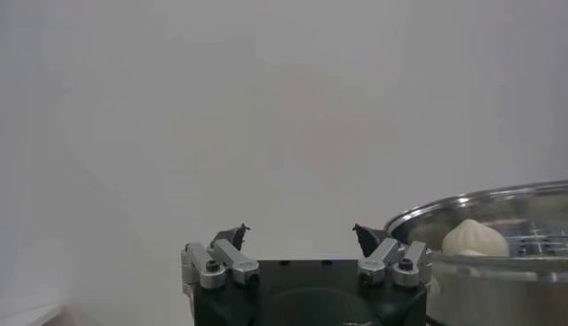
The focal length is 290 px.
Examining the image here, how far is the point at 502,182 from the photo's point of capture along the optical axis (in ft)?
2.226

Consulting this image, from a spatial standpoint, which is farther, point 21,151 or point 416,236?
point 21,151

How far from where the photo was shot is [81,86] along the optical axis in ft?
2.008

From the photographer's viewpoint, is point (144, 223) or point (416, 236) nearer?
point (416, 236)

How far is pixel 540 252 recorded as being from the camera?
365 mm

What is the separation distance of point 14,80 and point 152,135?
29.8 cm

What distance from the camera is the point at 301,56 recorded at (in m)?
0.641

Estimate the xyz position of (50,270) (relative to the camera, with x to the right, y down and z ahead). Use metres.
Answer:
(-0.508, 0.230, 0.623)

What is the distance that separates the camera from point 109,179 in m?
0.625

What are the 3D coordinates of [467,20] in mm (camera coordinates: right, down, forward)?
(418, -330, 665)

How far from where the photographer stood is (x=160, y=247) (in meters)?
0.637

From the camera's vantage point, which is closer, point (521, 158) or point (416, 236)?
point (416, 236)

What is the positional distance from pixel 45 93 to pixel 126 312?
19.69 inches

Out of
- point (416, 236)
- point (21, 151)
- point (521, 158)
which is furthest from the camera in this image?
point (521, 158)

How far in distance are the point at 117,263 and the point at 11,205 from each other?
24.9 cm

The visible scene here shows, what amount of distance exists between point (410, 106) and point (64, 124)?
2.482 feet

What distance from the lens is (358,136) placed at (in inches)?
25.81

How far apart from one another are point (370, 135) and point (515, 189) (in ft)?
0.976

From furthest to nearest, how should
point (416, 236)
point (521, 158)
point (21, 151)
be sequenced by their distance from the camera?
point (521, 158), point (21, 151), point (416, 236)

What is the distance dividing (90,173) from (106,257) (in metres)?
0.186

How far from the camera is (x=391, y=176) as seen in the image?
66.3cm

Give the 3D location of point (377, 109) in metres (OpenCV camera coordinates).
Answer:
(0.208, -0.123, 0.657)

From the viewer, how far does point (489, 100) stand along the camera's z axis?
0.674 metres
